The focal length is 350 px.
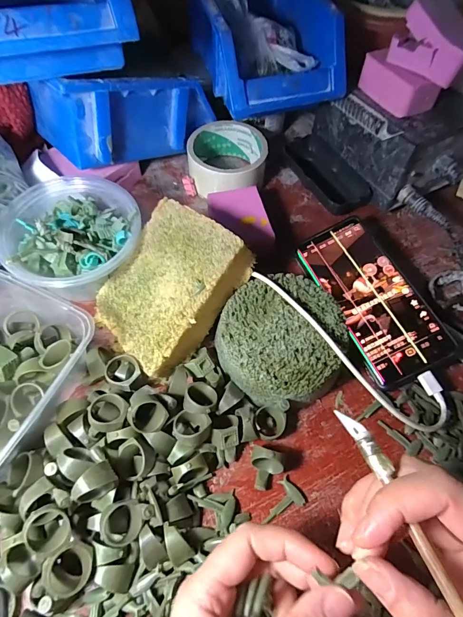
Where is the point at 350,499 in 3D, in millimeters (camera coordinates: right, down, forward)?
(65, 105, 194)

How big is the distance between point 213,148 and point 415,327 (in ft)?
0.990

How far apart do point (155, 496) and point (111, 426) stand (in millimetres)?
56

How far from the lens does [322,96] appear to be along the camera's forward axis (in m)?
0.357

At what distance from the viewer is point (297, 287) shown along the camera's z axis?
29.9 centimetres

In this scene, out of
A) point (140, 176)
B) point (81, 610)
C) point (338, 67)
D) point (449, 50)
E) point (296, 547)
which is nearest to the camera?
point (296, 547)

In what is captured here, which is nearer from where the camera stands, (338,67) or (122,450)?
(122,450)

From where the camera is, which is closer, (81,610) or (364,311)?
(81,610)

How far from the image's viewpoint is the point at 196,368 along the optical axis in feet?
0.940

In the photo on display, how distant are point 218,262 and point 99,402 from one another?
0.138 meters

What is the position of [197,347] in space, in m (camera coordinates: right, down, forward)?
(-0.030, 0.034, 0.305)

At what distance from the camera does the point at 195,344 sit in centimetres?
30.2

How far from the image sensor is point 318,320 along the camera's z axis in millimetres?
283

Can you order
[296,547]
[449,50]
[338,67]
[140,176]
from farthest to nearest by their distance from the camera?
[140,176], [338,67], [449,50], [296,547]

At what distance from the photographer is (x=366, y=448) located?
0.607 feet

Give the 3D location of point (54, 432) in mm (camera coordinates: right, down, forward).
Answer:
(-129, 90, 259)

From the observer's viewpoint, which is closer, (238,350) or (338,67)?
(238,350)

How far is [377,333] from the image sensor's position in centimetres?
31.0

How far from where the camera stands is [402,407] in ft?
0.966

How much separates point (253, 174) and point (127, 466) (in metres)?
0.302

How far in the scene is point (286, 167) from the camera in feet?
1.405

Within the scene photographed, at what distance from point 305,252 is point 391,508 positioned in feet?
0.806

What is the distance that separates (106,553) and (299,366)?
0.578 ft
